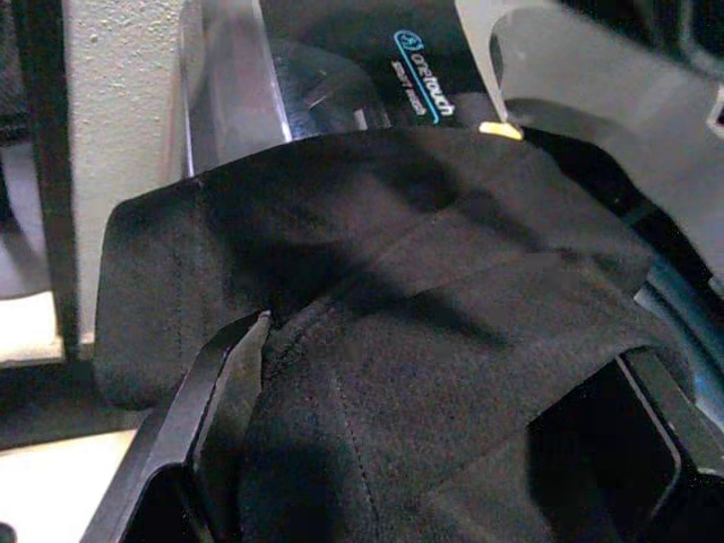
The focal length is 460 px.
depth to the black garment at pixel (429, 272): 104 mm
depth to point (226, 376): 81 mm
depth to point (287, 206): 127 mm
